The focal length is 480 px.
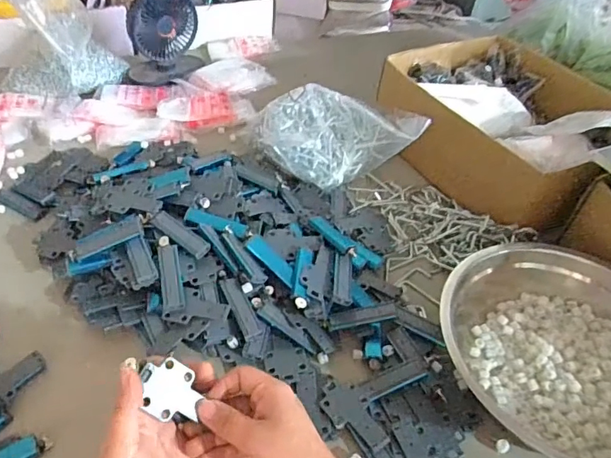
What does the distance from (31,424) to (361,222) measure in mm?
436

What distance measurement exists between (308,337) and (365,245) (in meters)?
0.154

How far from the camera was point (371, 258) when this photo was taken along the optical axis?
0.603 metres

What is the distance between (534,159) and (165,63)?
2.034 feet

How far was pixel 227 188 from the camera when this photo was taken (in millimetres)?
612

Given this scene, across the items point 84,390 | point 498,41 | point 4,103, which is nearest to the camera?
point 84,390

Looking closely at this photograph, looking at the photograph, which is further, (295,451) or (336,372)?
(336,372)

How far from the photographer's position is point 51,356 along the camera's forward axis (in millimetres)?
481

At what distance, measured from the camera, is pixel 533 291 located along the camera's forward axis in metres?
0.599

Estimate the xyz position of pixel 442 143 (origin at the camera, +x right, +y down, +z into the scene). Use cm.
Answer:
(19.2, -12.0, 69.9)

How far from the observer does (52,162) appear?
69.6 centimetres

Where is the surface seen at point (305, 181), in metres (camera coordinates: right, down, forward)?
(-0.002, -0.067, 0.688)

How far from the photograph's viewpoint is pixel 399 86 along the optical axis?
740mm

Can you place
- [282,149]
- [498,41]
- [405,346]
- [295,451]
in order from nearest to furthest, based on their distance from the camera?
1. [295,451]
2. [405,346]
3. [282,149]
4. [498,41]

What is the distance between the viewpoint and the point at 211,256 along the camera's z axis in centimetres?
54.6

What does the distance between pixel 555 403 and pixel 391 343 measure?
0.162 metres

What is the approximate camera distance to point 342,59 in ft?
3.854

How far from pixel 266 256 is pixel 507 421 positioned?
28.6 centimetres

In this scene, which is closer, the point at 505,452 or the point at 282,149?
the point at 505,452

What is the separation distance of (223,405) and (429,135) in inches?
19.55

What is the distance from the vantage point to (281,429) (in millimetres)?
360

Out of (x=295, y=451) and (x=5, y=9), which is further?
(x=5, y=9)

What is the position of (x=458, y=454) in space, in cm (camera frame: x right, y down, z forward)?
(13.8, 20.6, 45.0)
